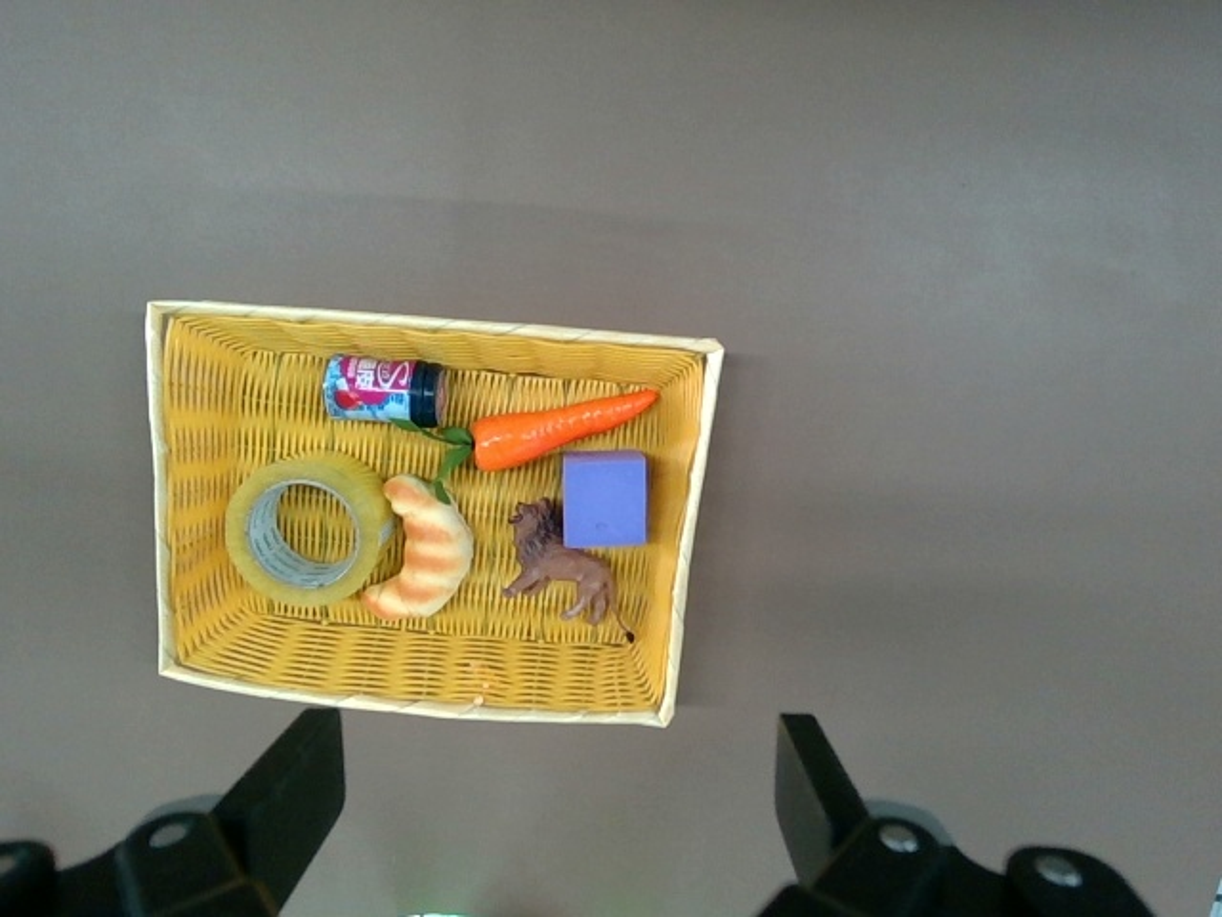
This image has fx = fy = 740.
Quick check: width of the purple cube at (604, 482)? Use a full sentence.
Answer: To fit around the purple cube at (604, 482), the fingers should spread 5.9 centimetres.
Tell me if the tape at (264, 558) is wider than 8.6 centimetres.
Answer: yes
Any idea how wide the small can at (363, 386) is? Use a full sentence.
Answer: To fit around the small can at (363, 386), the fingers should spread 4.2 centimetres.
